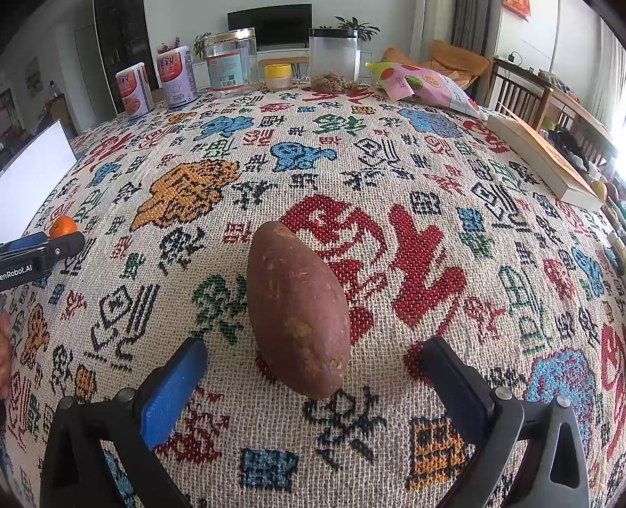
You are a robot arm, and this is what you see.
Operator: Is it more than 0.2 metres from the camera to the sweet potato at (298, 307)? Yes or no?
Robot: No.
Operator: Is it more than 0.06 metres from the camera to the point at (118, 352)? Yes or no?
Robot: Yes.
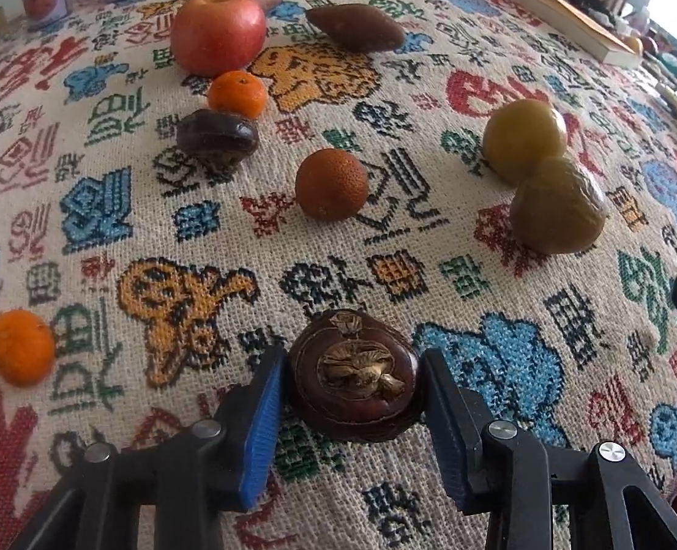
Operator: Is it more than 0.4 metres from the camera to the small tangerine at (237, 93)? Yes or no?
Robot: No.
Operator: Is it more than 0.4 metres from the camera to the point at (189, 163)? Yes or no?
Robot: No.
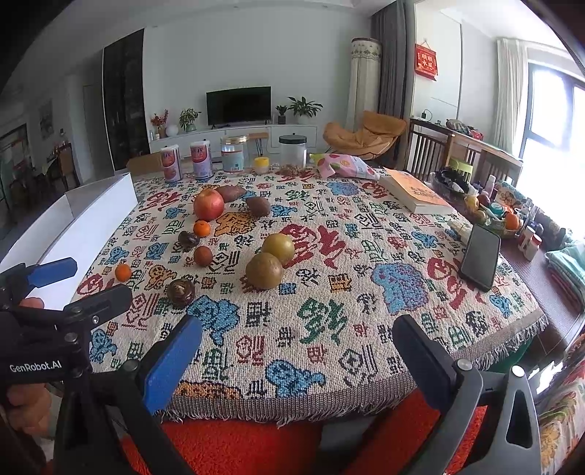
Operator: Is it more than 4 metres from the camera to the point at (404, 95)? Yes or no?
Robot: No.
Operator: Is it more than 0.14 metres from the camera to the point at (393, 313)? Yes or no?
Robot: Yes.
